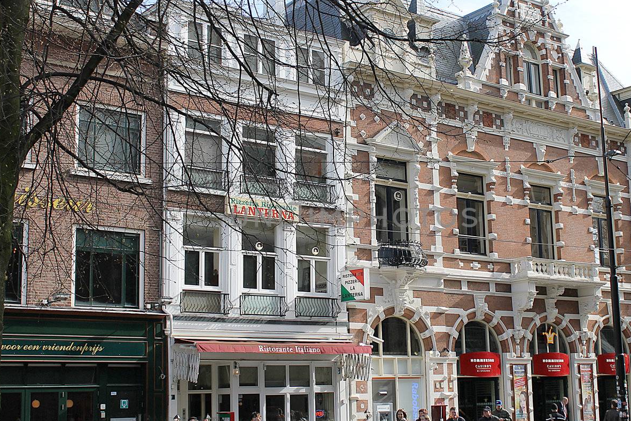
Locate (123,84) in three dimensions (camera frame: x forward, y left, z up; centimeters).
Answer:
(1080, 227, 148)

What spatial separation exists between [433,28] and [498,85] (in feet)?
10.3

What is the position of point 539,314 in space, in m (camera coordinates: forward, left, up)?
(30.39, -7.57, -3.54)

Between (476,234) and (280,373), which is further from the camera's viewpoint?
(476,234)

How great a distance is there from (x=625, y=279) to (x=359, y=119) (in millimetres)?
12780

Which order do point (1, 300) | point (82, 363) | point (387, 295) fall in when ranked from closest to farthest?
point (1, 300) → point (82, 363) → point (387, 295)

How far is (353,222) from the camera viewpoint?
26132 mm

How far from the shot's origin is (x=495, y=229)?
29.9m

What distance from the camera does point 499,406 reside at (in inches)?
961

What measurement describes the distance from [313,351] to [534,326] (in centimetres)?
958

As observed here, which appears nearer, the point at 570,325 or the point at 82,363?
the point at 82,363

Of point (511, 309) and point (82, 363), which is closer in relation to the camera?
point (82, 363)

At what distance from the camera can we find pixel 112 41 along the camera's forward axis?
9.96m

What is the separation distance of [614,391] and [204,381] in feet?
53.1

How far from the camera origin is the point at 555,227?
3163 cm

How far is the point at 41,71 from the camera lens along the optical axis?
10.3 m

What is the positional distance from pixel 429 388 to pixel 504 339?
3.69 meters

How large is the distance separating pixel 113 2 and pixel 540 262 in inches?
846

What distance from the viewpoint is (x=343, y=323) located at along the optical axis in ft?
84.5

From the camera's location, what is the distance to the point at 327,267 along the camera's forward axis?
85.0ft

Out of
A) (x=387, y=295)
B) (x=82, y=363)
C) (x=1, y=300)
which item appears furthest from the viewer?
(x=387, y=295)

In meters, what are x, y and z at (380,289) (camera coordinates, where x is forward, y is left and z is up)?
(26.81, -1.92, -2.35)

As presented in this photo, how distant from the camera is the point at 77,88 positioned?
33.1 feet
